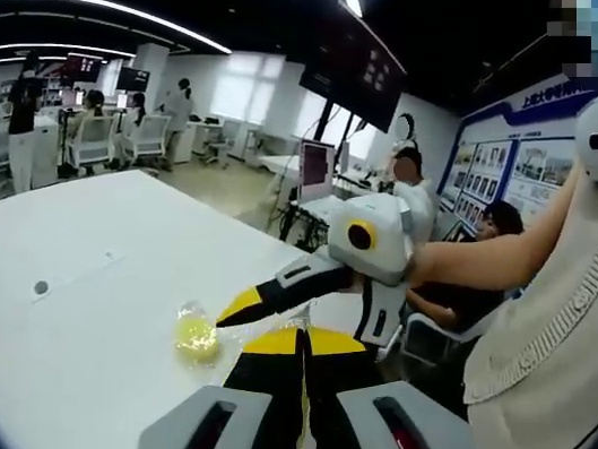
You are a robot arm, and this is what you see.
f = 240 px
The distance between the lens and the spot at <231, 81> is 4.70 m.
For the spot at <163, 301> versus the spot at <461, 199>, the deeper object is the spot at <461, 199>.
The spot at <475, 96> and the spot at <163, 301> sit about 4.58 m from each other.
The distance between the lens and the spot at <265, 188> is 4.04 m.
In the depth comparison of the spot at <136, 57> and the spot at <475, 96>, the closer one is the spot at <475, 96>.
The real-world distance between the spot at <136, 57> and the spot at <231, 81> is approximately 3.15 m.
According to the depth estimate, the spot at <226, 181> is 3.79 m from the camera.
